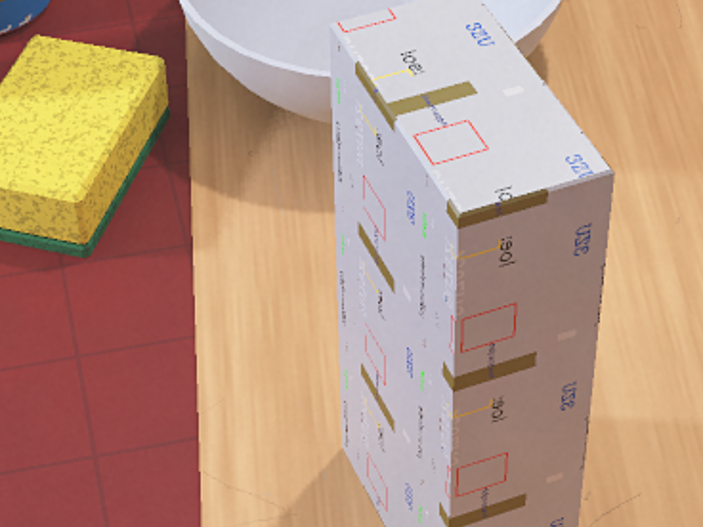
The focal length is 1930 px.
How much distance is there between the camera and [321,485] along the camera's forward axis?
621 mm

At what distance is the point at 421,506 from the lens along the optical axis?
560mm

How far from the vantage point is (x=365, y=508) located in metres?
0.614

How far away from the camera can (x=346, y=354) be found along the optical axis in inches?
23.33

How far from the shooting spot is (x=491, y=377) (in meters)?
0.502

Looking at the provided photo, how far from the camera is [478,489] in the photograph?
53.2cm

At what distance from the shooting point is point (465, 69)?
0.496 metres

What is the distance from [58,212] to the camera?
2.253 ft

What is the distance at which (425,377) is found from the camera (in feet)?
1.705
